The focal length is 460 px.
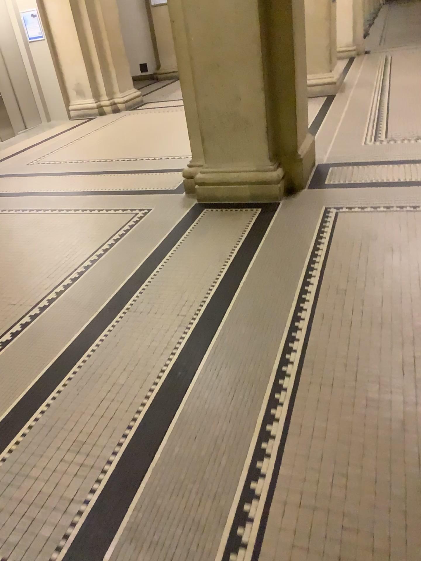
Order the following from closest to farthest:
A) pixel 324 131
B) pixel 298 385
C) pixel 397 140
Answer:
pixel 298 385
pixel 397 140
pixel 324 131

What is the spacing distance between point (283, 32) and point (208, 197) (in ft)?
4.22

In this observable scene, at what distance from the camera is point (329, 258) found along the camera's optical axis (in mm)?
2689

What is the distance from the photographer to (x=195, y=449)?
5.41 ft

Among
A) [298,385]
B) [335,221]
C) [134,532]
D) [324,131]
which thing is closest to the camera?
[134,532]

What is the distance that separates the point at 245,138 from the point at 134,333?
6.20ft

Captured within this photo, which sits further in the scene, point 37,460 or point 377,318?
point 377,318

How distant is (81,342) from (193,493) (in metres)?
1.08

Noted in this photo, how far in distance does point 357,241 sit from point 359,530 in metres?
1.83

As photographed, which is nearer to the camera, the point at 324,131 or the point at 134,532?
the point at 134,532

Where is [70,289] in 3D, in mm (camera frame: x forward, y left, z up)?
(2830, 849, -91)

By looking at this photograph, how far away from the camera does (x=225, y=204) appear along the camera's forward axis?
3672 mm

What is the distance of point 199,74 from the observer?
3430mm

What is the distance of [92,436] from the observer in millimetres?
1763

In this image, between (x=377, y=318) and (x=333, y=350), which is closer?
(x=333, y=350)

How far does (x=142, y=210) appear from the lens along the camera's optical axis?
12.5 feet

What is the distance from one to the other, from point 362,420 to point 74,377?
1.24m

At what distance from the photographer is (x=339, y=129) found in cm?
498

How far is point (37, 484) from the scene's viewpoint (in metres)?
1.61

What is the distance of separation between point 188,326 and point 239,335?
0.89ft

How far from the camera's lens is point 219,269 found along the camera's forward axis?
276 cm

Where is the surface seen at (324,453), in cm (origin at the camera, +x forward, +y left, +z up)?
(156, -39, -60)

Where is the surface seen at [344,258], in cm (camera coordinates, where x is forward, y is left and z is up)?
(266, -77, 9)
